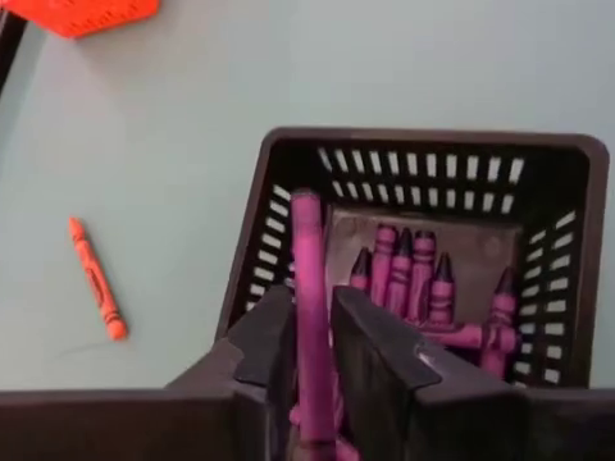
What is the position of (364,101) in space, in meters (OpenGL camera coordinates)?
(0.031, 0.072, -0.237)

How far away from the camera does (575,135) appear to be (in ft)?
0.44

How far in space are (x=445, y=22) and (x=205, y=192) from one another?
16.7cm

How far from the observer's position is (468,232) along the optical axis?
0.619 feet

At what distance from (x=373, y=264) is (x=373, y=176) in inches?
1.63

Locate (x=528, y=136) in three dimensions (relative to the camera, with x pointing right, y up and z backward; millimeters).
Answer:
(70, 30, -138)

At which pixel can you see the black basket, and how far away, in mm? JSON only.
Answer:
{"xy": [570, 275], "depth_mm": 133}

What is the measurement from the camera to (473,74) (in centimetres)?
22.2

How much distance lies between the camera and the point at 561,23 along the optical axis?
0.707ft

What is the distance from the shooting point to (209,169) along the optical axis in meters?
0.26

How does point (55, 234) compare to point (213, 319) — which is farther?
point (55, 234)

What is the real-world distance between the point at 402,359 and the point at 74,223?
26.1 cm

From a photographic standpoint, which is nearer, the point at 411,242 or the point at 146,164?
the point at 411,242

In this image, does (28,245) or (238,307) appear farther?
(28,245)

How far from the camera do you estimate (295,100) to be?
25.2 cm

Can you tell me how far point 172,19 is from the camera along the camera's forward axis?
0.31 meters

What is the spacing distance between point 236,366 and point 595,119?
8.13 inches

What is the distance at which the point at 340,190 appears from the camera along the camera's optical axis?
0.663ft
